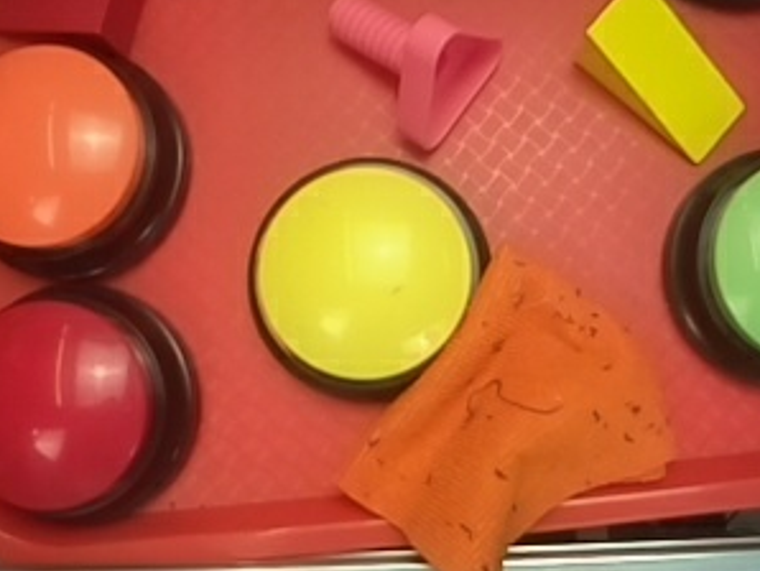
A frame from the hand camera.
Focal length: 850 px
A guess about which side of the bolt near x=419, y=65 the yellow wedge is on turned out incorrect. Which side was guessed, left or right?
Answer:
Left.
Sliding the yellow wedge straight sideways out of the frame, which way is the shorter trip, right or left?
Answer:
Right.
